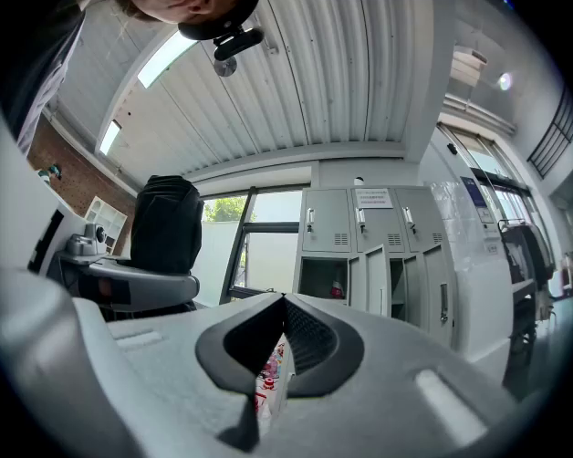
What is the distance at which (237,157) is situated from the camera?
1.932 m

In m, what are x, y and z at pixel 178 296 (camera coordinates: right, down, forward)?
(-0.090, 0.057, 0.092)

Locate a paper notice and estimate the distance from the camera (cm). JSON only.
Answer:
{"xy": [373, 199], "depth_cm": 74.5}

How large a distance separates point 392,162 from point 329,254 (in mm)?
1583

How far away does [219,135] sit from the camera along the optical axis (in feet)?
5.172

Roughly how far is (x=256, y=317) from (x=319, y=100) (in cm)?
177.1

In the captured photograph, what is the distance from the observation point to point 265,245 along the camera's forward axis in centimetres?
174.8

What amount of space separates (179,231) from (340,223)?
0.748m

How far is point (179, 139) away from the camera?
1.566 meters

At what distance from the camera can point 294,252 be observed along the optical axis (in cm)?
162.3

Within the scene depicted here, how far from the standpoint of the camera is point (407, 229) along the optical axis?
61.6 cm

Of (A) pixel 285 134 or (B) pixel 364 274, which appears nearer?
(B) pixel 364 274

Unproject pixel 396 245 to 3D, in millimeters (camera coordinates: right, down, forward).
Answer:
(570, 90, 602)

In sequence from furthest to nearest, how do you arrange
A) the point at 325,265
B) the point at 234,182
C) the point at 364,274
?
the point at 234,182, the point at 325,265, the point at 364,274

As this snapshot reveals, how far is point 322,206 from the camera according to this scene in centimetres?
81.8

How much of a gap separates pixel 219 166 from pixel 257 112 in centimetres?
107.6

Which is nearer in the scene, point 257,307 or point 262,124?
point 257,307

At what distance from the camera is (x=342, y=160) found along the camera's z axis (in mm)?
1540
